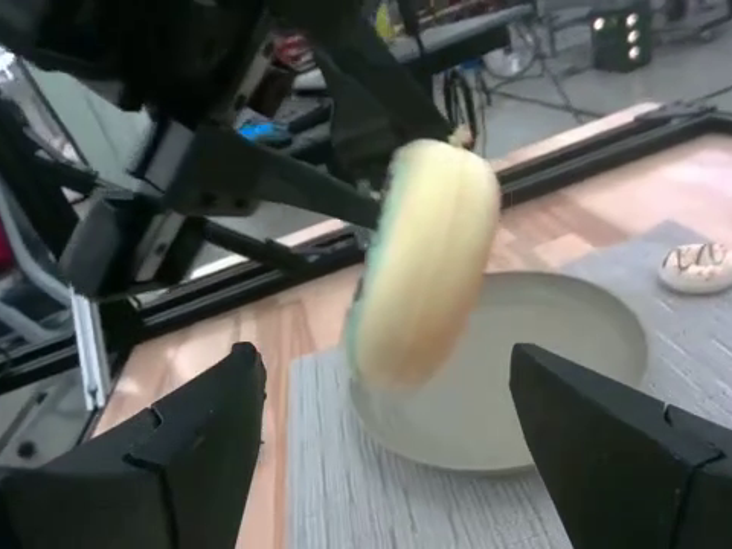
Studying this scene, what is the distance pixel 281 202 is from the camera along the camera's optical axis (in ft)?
0.510

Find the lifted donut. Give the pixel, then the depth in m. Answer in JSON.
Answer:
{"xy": [420, 261], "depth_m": 0.120}

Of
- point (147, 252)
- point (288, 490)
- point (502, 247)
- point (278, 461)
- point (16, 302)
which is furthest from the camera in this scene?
point (16, 302)

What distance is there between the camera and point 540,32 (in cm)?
444.4

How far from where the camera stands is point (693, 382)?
29.8 cm

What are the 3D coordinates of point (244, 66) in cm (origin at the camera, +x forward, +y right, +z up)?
(15.8, -3.9, 6.7)

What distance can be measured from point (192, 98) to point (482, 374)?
0.887 feet

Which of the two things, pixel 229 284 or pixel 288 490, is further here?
pixel 229 284

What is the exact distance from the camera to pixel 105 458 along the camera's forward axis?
0.058 metres

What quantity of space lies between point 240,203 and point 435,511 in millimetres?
207

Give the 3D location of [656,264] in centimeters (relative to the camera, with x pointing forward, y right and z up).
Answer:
(40.4, 23.1, 0.8)

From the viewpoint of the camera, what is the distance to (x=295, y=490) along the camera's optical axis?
1.039ft

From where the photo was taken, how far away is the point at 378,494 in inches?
11.59

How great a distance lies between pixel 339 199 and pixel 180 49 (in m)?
0.064

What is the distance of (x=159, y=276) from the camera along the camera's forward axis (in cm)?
18.4

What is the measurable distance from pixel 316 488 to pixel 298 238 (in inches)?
16.85

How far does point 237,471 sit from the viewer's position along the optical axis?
0.085 m
